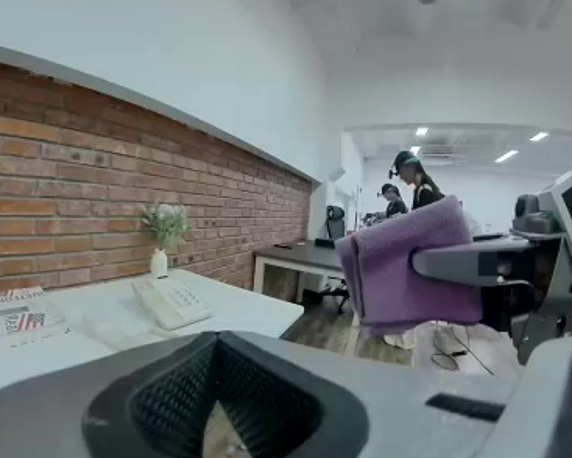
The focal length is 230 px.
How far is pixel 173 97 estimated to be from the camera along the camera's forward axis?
73.6 centimetres

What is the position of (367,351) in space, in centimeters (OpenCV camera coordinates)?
(72.1, 101.7, 193.9)

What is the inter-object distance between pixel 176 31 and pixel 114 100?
1.265ft

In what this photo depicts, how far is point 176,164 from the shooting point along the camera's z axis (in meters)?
0.958

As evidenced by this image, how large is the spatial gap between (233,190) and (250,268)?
612mm

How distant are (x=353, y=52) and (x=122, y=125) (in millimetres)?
3266

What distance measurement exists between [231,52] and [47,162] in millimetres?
1044

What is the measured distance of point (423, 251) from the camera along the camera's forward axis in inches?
8.53

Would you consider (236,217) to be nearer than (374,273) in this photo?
No

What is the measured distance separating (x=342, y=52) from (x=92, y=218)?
11.666 ft

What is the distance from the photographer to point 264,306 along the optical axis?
761 mm

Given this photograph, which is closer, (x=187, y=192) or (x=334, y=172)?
(x=187, y=192)

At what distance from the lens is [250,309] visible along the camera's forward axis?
2.367 ft

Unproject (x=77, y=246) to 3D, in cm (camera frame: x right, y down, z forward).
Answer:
(-66.7, 6.8, 56.7)

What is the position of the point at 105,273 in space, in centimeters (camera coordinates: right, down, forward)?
(-63.6, 17.3, 67.4)

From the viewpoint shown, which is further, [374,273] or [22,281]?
[22,281]

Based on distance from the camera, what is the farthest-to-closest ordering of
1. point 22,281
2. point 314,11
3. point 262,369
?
point 314,11
point 22,281
point 262,369

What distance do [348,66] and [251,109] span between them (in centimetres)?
238.2

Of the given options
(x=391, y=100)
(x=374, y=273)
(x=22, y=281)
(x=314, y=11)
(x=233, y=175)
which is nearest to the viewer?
(x=374, y=273)

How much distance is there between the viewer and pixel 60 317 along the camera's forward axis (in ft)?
1.138

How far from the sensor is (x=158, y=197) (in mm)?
877

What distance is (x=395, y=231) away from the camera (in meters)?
0.230

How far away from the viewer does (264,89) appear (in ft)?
4.566
